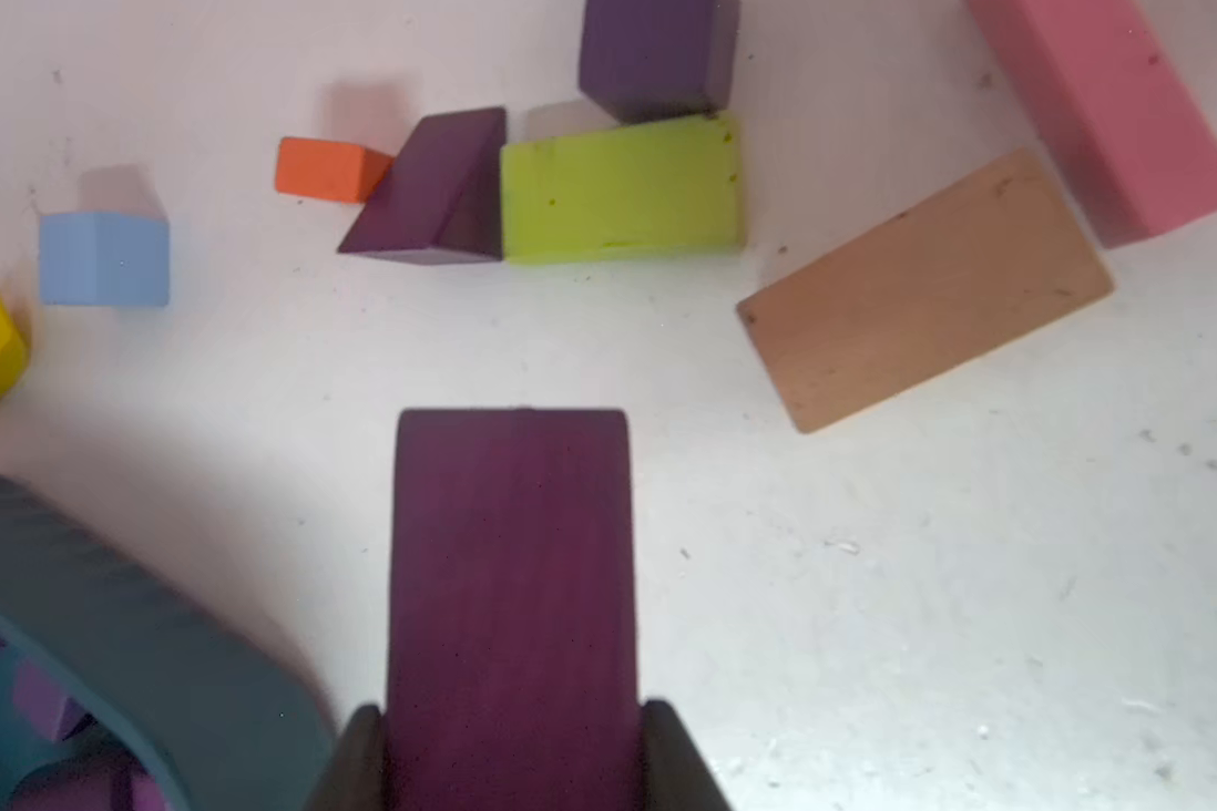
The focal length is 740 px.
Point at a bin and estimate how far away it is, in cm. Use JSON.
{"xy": [81, 566], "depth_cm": 25.8}
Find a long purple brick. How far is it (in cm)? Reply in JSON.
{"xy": [511, 579], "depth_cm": 9.7}
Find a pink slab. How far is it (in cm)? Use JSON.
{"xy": [1101, 61], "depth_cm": 13.5}
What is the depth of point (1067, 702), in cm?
16.2
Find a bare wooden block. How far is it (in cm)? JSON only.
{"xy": [921, 290], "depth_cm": 14.8}
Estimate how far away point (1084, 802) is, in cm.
16.1
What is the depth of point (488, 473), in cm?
10.0
